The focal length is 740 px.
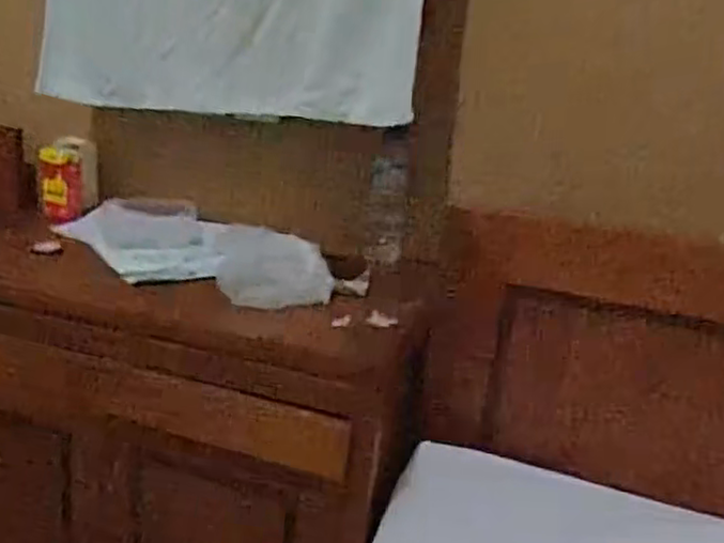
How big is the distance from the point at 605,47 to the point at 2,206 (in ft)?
3.898

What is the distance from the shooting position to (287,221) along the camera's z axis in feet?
4.230

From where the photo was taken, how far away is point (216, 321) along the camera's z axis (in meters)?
1.029

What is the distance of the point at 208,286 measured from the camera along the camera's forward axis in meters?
1.032

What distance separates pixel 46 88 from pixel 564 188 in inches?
32.72

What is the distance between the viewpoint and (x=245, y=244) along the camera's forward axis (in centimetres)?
103.0

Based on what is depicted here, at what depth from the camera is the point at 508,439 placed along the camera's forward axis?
3.461ft

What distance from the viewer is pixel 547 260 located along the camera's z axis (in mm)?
1004

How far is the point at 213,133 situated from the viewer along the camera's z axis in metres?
1.272

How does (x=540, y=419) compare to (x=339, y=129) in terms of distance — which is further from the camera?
(x=339, y=129)

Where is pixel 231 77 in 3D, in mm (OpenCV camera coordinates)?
(-204, -304, 1143)

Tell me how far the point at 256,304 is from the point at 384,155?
1.206ft

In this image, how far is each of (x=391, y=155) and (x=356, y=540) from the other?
597mm

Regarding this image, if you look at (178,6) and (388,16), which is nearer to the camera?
(388,16)

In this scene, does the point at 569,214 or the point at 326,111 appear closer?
the point at 569,214

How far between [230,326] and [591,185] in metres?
0.502

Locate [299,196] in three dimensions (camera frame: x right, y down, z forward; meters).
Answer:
(-0.108, -0.130, 1.276)

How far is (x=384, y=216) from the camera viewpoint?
4.077ft

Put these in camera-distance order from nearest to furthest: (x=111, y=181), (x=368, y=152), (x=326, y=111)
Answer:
(x=326, y=111) → (x=368, y=152) → (x=111, y=181)

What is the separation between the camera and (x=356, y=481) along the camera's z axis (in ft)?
3.114

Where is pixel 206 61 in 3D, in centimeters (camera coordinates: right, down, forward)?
(-24.3, -33.0, 114.1)

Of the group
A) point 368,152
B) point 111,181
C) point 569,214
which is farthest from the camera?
point 111,181

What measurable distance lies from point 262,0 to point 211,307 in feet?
1.535
